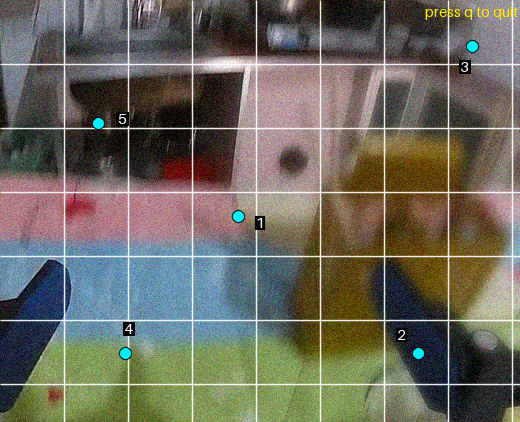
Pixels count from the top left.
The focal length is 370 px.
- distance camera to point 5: 141.9 centimetres
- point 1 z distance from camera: 41.1 centimetres
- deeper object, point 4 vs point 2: point 4
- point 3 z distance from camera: 167.4 centimetres
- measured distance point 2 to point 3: 218.9 centimetres
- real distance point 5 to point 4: 138.0 centimetres
